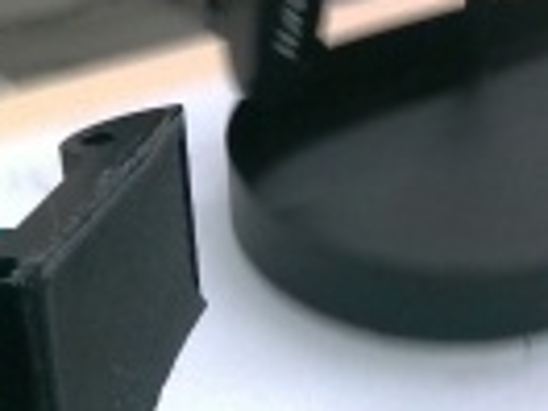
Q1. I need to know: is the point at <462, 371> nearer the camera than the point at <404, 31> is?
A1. yes

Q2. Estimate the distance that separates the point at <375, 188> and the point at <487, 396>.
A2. Looks like 10.4 cm.

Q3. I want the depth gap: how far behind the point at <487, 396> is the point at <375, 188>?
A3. 8.4 cm more distance.

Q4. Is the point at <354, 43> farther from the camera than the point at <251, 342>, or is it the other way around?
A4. Probably the point at <354, 43>.

